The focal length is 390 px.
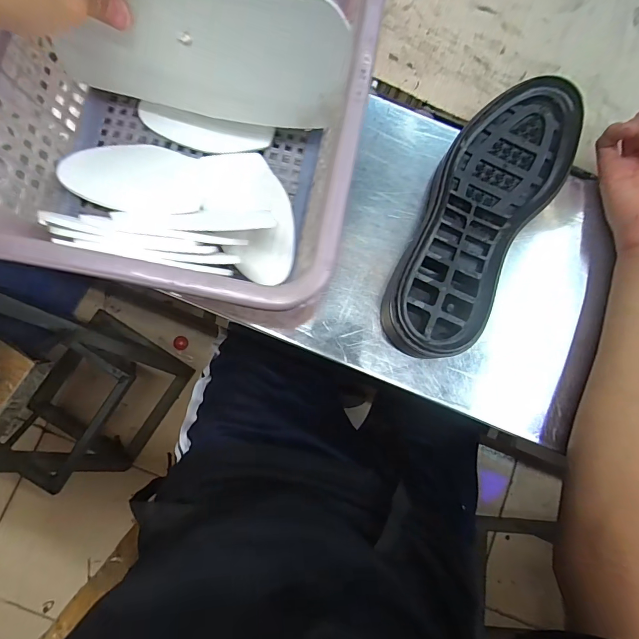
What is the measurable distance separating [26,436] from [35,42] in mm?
1013

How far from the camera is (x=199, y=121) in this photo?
32.2cm

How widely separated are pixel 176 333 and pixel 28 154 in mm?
835

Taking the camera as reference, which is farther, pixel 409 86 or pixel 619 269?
pixel 409 86

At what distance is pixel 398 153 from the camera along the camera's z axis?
0.334 m

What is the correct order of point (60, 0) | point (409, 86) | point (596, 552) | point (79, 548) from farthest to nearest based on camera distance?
point (79, 548), point (409, 86), point (596, 552), point (60, 0)

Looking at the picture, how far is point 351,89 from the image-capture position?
25.1cm

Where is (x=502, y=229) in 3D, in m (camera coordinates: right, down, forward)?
(0.143, -0.070, 0.305)

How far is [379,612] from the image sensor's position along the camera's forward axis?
0.257m

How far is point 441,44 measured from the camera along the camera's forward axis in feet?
1.239

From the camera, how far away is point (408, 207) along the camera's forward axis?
0.327 metres

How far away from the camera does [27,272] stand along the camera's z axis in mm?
813

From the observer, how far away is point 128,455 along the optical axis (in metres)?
1.002

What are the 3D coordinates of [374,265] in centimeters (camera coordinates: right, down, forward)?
(4.5, -4.4, 31.7)

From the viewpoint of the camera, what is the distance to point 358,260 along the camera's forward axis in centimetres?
31.7

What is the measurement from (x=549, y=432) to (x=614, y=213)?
0.602ft

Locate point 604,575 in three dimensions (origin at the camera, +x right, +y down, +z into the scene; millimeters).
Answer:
(182, 163, 248)

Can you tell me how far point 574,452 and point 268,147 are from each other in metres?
0.334

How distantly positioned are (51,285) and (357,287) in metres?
0.874

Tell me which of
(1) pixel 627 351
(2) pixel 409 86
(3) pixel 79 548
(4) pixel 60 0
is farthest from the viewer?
(3) pixel 79 548

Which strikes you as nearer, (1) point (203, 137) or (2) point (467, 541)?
(1) point (203, 137)

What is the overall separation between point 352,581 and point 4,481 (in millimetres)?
1107

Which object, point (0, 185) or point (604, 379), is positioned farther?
point (604, 379)
